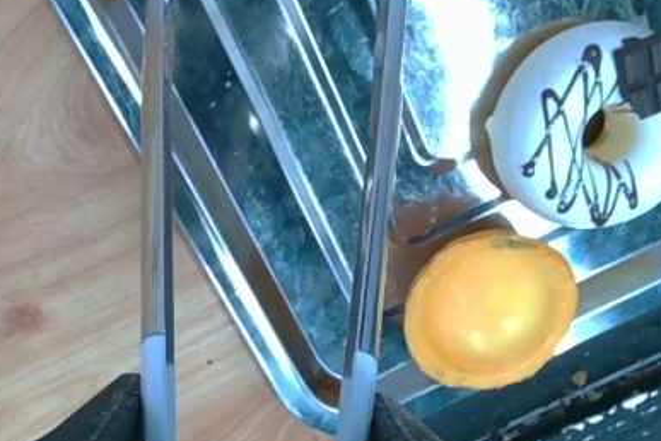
1. Numbering the items starting from the image's right edge, which gets number 1, the white donut or the orange tart?
the white donut
2. From this camera angle, which side of the white donut should you search to find the orange tart: left or right?
left
3. If this image loads line by line from the bottom up, which of the white donut or the orange tart appears on screen first?
the orange tart
